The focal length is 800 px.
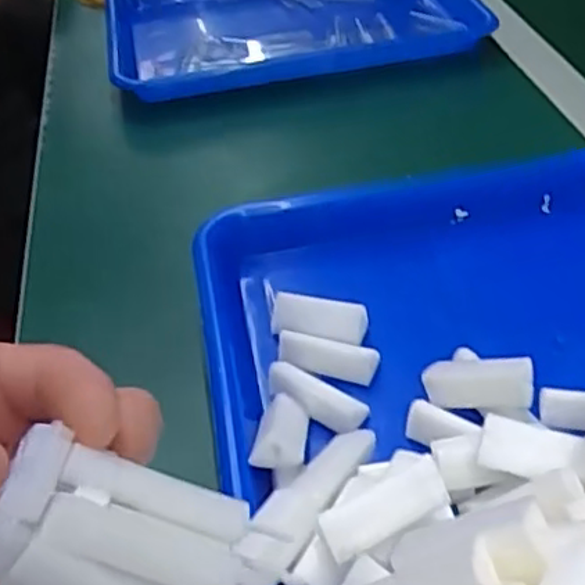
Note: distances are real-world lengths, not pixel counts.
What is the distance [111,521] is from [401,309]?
32.5 cm

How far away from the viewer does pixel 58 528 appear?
0.178 meters

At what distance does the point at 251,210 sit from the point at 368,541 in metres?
0.226

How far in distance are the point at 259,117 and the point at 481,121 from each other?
0.642 feet

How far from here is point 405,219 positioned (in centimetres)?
46.1

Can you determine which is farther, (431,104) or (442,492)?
(431,104)

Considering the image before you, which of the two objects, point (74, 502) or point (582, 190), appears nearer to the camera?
point (74, 502)

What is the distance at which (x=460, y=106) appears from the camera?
688 mm

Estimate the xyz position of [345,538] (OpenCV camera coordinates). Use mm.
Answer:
(18, 80, 264)

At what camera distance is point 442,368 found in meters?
0.347

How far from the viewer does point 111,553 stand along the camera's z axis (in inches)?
7.08

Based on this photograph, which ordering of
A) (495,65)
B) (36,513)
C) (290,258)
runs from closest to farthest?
(36,513), (290,258), (495,65)

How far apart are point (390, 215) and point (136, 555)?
1.013 feet

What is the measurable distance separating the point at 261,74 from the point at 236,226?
0.267m

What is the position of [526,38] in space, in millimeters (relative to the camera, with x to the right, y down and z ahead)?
(214, -233, 706)

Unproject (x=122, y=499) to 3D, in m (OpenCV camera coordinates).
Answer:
(-0.038, 0.047, 0.187)

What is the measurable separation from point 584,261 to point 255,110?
0.326m

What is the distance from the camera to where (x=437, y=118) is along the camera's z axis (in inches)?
27.30

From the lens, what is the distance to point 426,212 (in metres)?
0.458

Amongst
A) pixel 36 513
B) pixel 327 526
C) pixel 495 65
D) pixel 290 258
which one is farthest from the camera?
pixel 495 65

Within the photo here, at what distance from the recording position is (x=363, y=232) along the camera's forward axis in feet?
1.523

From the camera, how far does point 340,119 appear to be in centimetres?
68.9

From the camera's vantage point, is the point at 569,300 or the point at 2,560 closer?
the point at 2,560
